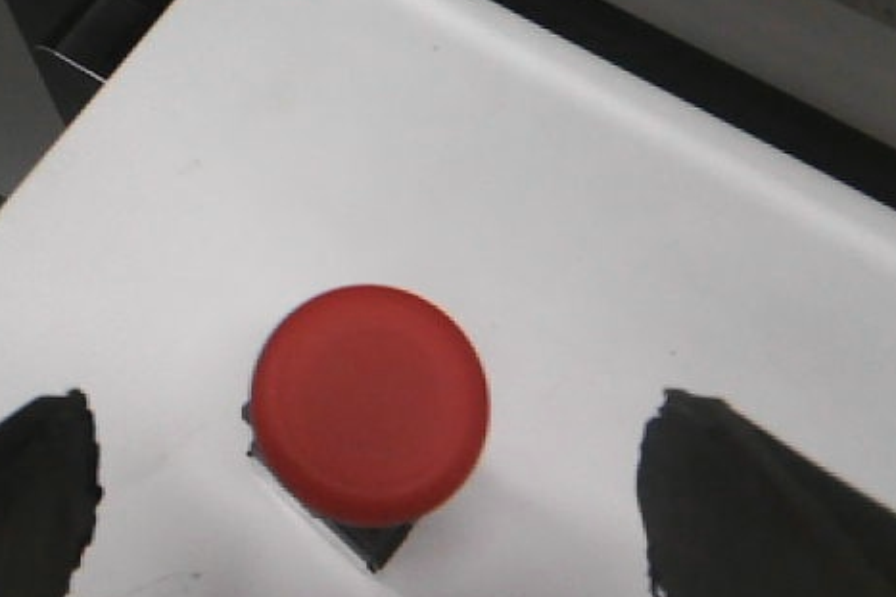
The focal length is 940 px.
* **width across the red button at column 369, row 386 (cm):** 3.8
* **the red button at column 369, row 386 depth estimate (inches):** 5.8
